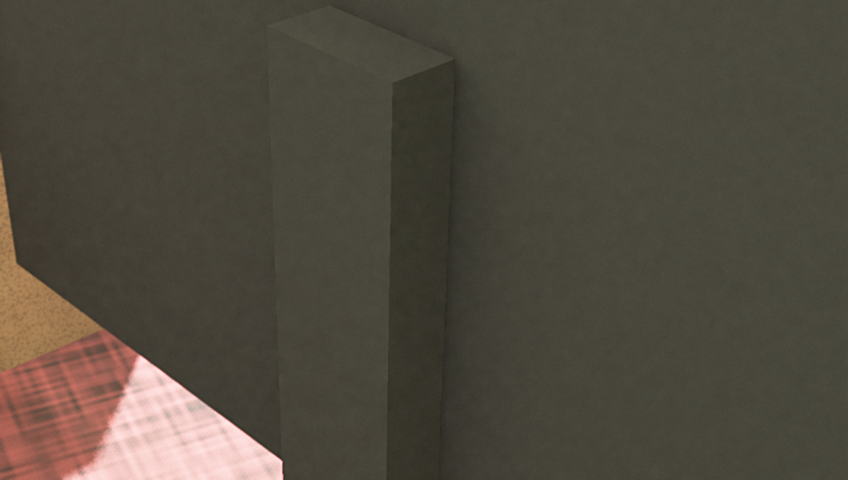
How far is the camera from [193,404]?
0.714 m

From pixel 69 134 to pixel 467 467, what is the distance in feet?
0.791

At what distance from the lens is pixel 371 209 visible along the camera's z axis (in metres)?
0.416

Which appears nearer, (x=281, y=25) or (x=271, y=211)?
(x=281, y=25)

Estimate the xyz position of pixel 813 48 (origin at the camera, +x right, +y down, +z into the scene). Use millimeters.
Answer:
(89, -44, 318)

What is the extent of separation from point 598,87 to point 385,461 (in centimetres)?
15.6

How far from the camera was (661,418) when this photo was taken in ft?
1.299

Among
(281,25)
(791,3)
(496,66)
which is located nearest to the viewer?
(791,3)

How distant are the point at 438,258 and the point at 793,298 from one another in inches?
4.89

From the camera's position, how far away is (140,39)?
1.731 ft

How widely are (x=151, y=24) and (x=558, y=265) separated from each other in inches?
7.90

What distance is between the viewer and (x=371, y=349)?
441 mm

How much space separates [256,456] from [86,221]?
147 mm

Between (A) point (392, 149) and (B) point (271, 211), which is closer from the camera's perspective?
(A) point (392, 149)

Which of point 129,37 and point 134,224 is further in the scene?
point 134,224

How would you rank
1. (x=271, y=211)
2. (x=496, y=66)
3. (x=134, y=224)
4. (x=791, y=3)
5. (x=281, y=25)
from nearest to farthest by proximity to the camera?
(x=791, y=3) → (x=496, y=66) → (x=281, y=25) → (x=271, y=211) → (x=134, y=224)

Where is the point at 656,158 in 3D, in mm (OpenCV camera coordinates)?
(61, -21, 363)

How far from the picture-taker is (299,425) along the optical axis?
490mm

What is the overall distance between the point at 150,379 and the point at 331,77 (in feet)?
1.196

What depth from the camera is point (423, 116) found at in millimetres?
403

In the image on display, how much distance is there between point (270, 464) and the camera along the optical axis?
0.675 m

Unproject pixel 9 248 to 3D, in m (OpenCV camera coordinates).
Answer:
(-0.210, 0.004, 0.705)

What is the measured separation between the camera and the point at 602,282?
39.4 centimetres
